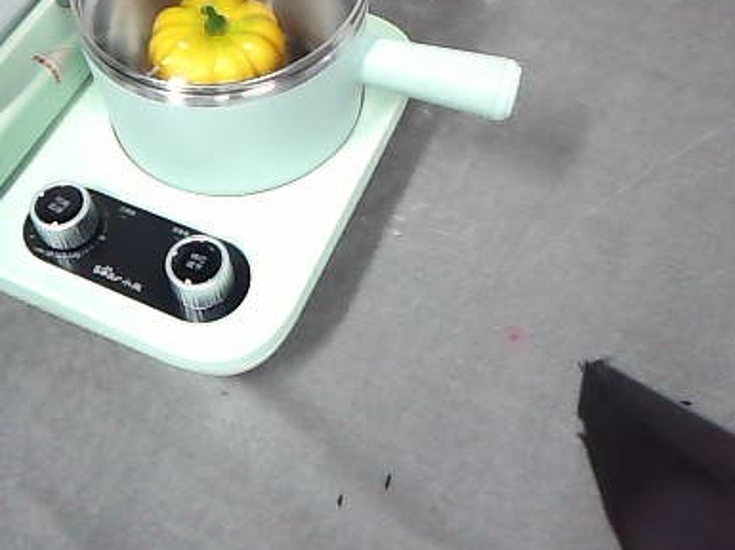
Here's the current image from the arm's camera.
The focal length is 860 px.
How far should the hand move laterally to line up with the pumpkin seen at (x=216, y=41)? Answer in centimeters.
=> 2.4 centimeters left
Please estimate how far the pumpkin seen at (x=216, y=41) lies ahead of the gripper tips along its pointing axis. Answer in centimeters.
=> 37.3 centimeters
